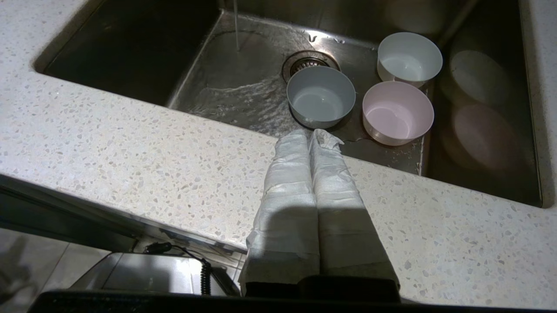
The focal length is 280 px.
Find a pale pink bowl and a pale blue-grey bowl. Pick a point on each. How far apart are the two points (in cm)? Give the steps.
Pale pink bowl: at (398, 112), depth: about 53.2 cm
Pale blue-grey bowl: at (321, 97), depth: about 54.2 cm
Offset in the image plane: about 14.9 cm
Depth offset = 54.2 - 53.2 = 1.0 cm
Total distance = sqrt(offset in the image plane^2 + depth offset^2) = sqrt(14.9^2 + 1.0^2) = 14.9 cm
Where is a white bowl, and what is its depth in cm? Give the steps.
Location: (408, 58)
Edges: (377, 53), (442, 65)
Size in pixels = sqrt((442 - 377)^2 + (65 - 53)^2) = 66 px
Real size: about 12.4 cm
Distance from the camera = focal length * real size / size in pixels = 280 * 12.4 / 66 = 52.6 cm
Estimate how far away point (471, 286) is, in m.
0.203
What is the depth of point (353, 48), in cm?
60.5
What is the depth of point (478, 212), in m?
0.227
